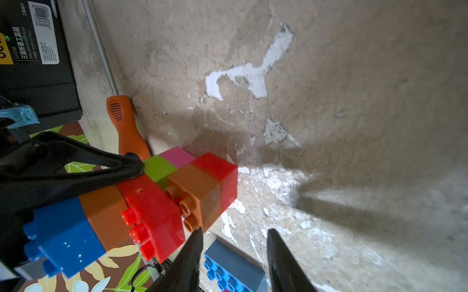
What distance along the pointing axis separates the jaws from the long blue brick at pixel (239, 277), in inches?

0.9

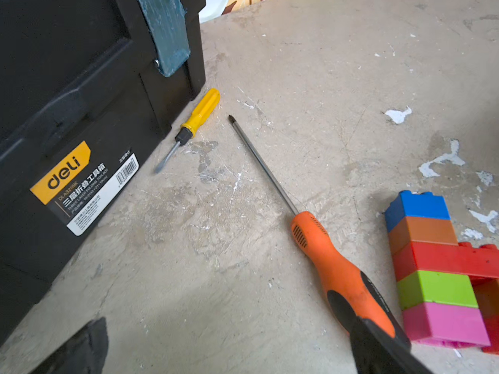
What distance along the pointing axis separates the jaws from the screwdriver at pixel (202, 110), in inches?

9.5

